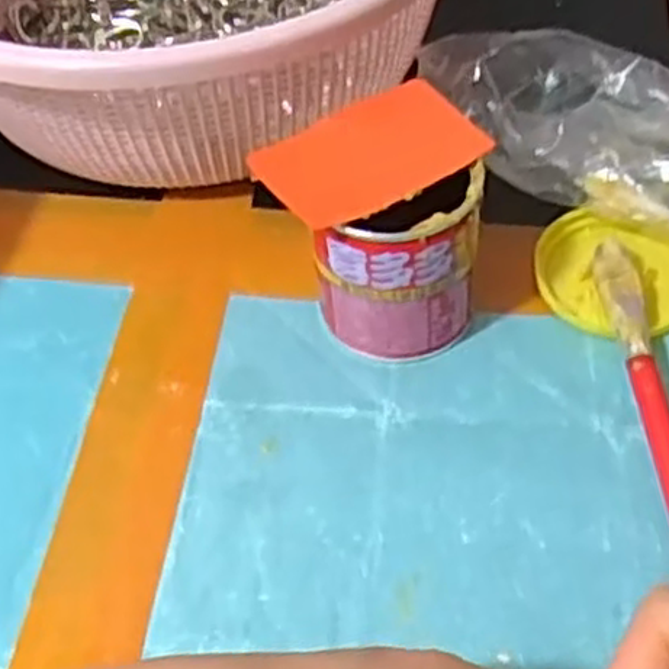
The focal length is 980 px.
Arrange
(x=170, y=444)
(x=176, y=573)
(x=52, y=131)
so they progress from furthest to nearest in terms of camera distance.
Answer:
(x=52, y=131), (x=170, y=444), (x=176, y=573)

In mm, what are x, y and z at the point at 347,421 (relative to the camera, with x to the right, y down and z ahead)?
(5, 33, 370)

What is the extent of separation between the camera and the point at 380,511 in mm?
343

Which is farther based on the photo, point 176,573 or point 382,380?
point 382,380

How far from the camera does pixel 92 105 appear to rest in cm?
43.7

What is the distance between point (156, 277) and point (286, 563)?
15.1 cm

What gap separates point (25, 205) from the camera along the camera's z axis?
46.8 centimetres

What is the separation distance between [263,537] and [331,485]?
3.1 centimetres

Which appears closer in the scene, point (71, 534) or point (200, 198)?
point (71, 534)

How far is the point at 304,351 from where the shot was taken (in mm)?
395

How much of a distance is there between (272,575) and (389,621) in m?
0.043

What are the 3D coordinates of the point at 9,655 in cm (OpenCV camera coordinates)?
(-10.7, 10.5, 32.0)

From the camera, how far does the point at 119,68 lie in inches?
15.99

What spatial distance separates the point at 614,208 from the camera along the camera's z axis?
41.2 centimetres

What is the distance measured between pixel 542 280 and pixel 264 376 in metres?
0.121

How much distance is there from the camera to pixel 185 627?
321mm

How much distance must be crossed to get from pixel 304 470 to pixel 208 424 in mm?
43

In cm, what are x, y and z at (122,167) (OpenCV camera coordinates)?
(-9.8, -7.7, 45.5)

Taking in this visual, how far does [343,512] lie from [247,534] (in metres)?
0.034

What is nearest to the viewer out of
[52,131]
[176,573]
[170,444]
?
[176,573]

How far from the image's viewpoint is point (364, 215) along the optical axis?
0.343 meters

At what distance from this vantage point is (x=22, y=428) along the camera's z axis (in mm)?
373

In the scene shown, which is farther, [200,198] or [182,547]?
[200,198]
